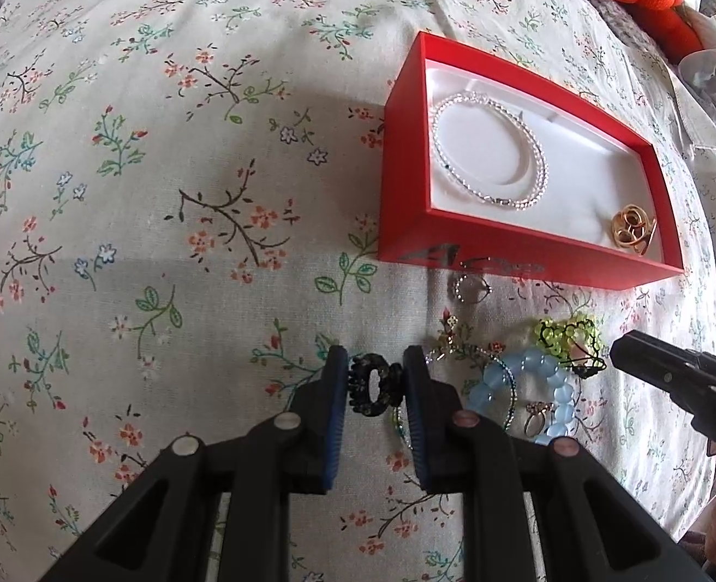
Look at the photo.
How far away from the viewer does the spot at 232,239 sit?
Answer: 13.3cm
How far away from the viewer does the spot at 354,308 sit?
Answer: 14.4cm
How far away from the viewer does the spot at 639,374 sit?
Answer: 12.2cm
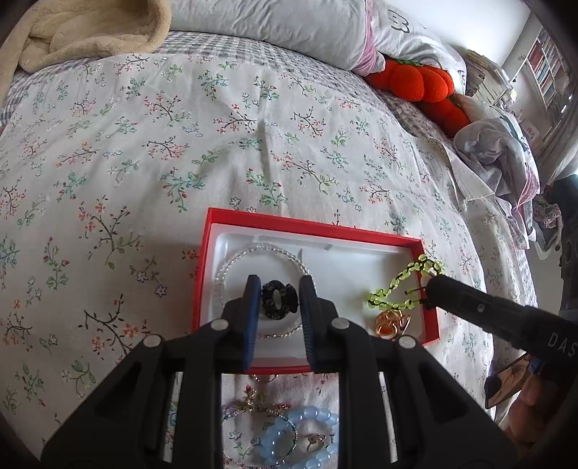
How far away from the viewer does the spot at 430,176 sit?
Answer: 39.2cm
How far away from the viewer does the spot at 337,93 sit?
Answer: 33.9cm
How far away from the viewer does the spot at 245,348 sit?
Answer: 7.1cm
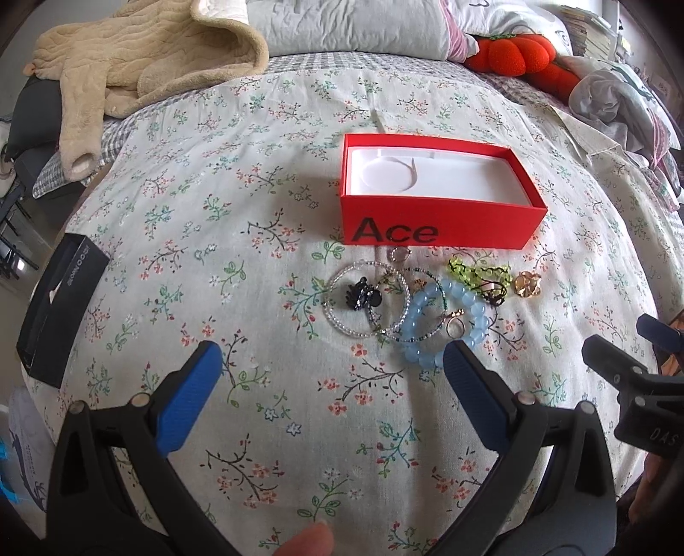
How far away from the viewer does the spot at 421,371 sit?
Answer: 16.7cm
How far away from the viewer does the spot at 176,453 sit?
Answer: 13.1cm
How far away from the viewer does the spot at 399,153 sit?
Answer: 22.9cm
